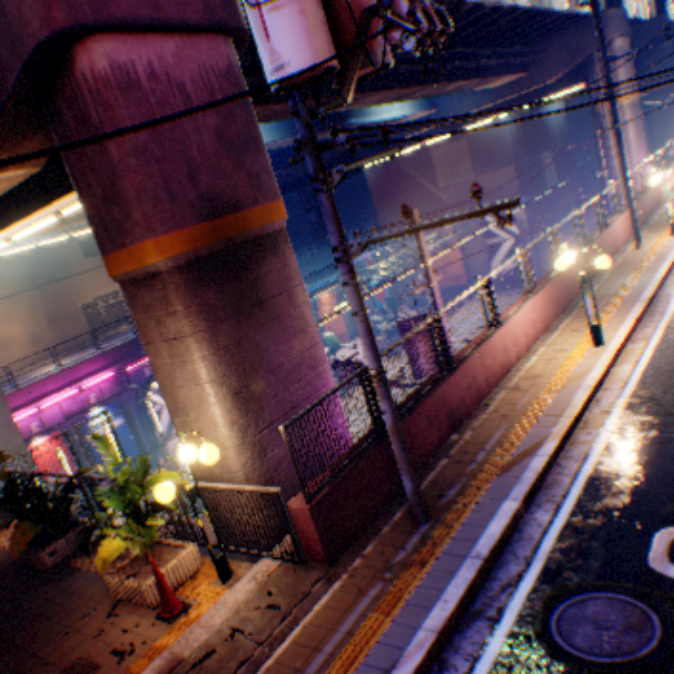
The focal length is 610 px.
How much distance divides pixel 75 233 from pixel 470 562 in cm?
3516

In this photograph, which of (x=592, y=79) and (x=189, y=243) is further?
(x=592, y=79)

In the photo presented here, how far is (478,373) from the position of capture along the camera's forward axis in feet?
42.2

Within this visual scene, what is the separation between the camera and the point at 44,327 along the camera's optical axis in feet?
163

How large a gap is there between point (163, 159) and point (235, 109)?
200cm

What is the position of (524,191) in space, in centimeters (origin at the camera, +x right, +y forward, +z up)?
(1376, 4842, 1079)

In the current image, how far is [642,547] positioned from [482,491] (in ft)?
7.65

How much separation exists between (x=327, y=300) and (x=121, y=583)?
39.1m

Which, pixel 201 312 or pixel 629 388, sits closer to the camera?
pixel 201 312

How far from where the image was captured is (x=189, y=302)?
916cm

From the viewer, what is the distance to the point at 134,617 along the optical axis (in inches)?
326

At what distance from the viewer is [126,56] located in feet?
28.4

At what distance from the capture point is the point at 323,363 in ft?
37.9

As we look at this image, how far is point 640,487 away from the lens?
29.1 ft

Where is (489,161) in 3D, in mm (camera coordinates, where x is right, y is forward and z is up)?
(11091, 47913, 13005)

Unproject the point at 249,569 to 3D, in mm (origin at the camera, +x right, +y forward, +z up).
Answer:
(-1322, 8708, -3430)

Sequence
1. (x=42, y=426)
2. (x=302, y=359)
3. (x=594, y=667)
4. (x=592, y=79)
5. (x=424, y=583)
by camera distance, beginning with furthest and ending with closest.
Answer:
1. (x=592, y=79)
2. (x=42, y=426)
3. (x=302, y=359)
4. (x=424, y=583)
5. (x=594, y=667)

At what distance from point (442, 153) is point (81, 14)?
4421 cm

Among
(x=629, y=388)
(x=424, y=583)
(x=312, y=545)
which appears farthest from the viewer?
(x=629, y=388)

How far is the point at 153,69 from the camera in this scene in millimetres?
9018

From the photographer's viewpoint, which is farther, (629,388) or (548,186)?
(548,186)

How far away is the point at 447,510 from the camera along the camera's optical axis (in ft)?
30.2

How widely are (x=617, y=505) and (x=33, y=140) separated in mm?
10497
